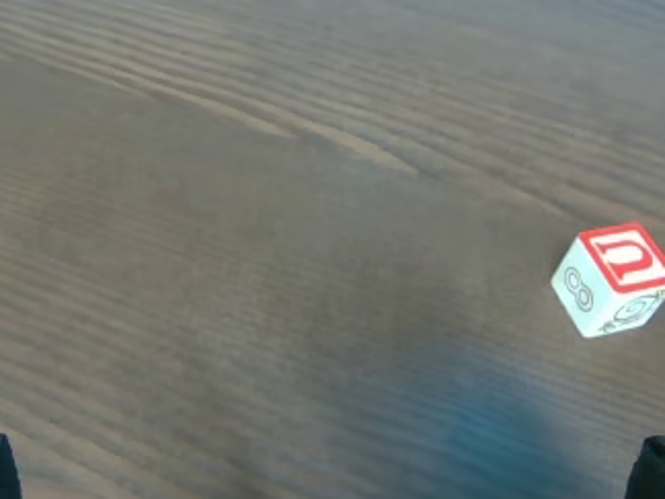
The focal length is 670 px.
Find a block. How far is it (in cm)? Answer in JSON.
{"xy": [614, 276], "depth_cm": 24.9}
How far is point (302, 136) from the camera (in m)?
0.325
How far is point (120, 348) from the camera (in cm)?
24.1
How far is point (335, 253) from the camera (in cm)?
27.9
